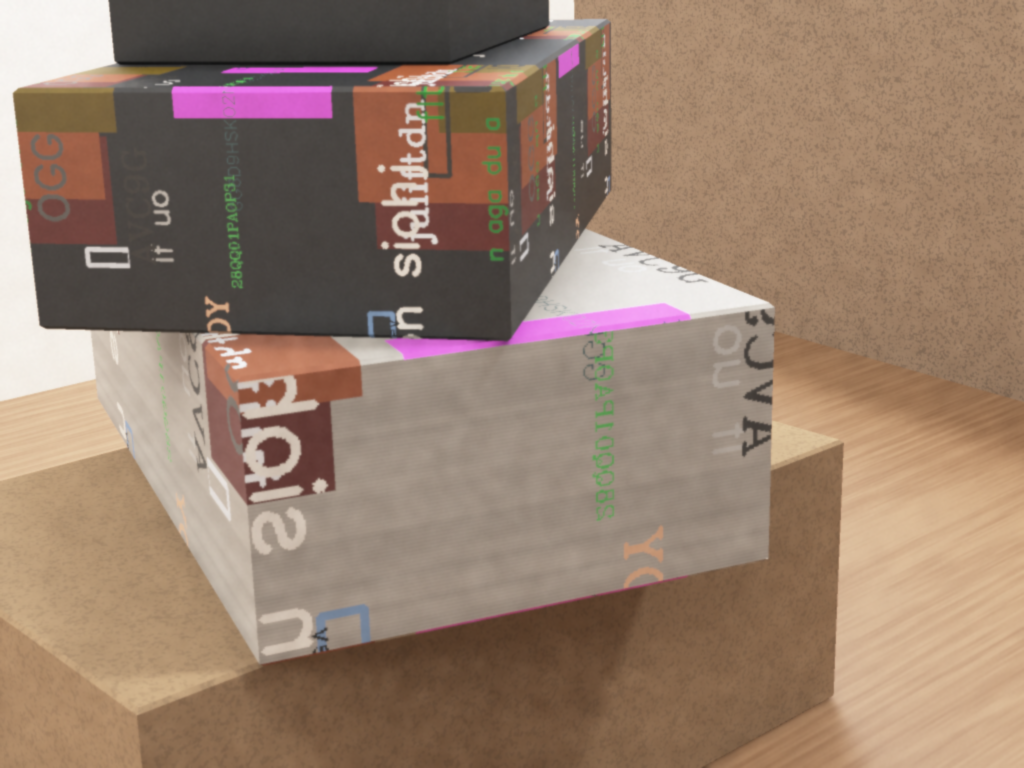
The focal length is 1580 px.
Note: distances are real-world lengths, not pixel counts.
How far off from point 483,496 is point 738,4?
1.559 feet

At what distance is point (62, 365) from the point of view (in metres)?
2.948

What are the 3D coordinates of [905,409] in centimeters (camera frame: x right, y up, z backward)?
(15.2, -1.0, -61.0)

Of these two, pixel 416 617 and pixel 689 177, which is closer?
pixel 416 617

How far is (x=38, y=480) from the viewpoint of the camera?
36.1cm

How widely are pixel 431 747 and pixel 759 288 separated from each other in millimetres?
455

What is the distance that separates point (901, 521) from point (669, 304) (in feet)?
0.780

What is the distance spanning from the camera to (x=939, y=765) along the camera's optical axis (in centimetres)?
36.3

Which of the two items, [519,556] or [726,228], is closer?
[519,556]

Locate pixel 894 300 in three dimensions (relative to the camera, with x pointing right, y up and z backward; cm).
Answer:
(16.0, 3.5, -66.0)

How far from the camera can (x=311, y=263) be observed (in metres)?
0.272

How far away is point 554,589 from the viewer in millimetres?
289

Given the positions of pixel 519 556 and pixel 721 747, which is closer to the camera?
pixel 519 556

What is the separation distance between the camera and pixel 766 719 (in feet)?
1.235

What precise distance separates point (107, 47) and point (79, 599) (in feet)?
8.982

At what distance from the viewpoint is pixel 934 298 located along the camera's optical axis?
25.27 inches

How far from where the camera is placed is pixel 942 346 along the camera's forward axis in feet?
2.110

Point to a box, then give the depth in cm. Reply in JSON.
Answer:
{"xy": [460, 455], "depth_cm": 27.4}
